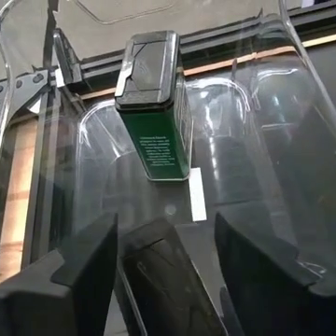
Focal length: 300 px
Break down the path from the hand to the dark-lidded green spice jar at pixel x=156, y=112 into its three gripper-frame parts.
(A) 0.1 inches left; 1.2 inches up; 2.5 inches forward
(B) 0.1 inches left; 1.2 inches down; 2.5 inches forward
A

